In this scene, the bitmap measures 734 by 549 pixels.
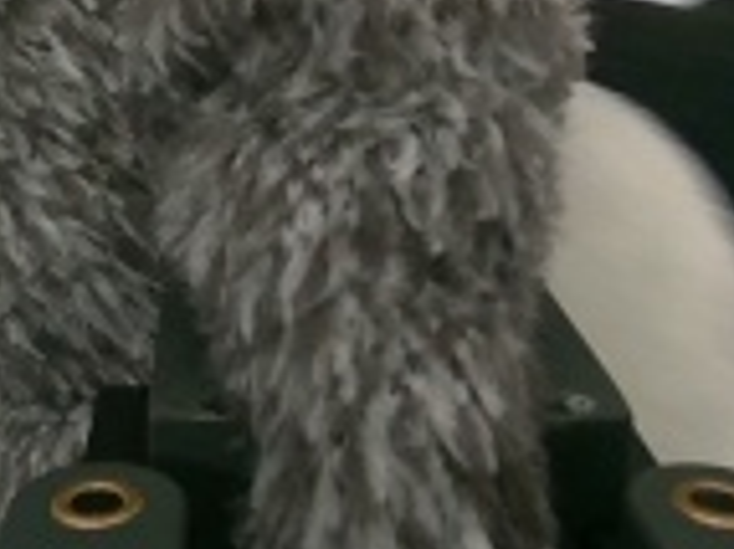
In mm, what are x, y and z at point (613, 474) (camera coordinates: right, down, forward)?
(17, 14, 80)

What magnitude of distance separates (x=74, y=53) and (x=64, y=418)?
1.28 inches

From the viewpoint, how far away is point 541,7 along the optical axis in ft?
0.261

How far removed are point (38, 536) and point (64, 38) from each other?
43 millimetres

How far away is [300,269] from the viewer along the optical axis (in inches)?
2.98

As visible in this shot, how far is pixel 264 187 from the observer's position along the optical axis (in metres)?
0.078

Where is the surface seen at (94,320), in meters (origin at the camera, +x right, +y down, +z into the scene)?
(-0.024, 0.004, 0.096)

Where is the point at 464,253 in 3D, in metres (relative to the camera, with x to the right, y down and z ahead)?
(0.006, -0.001, 0.076)

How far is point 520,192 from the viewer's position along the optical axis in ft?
0.259

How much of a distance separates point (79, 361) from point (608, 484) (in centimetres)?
4.6

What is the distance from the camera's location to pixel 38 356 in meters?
0.097

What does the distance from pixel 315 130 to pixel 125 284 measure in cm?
2.7

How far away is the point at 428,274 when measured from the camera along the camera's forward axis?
76 mm

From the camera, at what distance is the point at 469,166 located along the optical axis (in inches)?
3.02

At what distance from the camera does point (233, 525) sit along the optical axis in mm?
77

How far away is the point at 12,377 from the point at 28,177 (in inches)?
0.74

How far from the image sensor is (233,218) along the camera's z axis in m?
0.080
